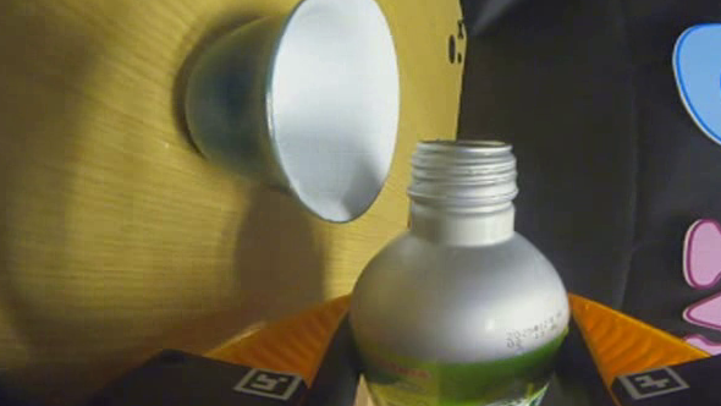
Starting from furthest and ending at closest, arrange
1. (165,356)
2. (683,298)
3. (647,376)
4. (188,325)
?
(683,298), (188,325), (165,356), (647,376)

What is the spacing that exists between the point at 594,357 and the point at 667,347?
2.1 cm

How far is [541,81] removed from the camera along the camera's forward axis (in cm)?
51.5

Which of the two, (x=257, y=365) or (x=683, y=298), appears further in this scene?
(x=683, y=298)

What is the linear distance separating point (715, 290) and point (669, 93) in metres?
0.322

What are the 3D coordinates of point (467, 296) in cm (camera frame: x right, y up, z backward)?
(2.4, -2.6, -8.7)

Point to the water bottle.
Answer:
[460,316]

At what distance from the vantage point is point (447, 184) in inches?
3.58

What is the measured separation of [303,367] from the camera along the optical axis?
0.093 m

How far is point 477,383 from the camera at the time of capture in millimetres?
88

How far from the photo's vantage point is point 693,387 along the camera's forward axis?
0.051 metres

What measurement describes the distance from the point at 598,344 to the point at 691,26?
1.913 feet

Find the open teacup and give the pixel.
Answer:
(309, 100)

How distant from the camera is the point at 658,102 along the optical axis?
1.325ft

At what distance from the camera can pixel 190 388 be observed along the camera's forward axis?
74 mm

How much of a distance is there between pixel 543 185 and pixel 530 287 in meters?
0.465

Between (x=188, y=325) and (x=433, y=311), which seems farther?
(x=188, y=325)

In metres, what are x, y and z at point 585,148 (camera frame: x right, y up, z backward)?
(0.310, 0.081, -0.467)

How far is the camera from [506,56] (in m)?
0.543
